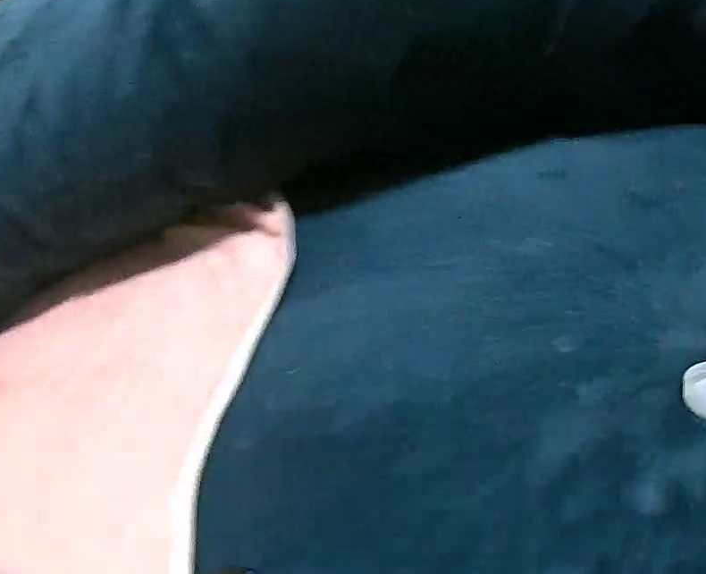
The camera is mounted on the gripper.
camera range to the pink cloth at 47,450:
12.6 inches
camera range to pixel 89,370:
14.7 inches
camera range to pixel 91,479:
11.4 inches
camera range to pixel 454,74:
14.9 inches
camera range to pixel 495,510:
8.3 inches
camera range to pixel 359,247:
15.9 inches
